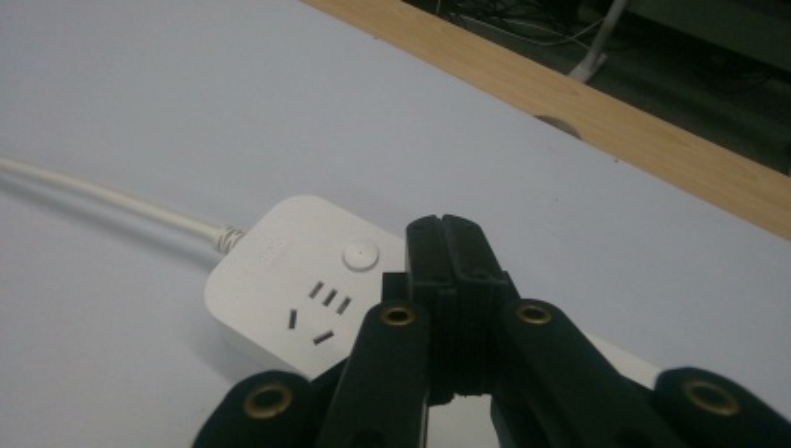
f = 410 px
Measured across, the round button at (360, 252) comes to 14 millimetres.
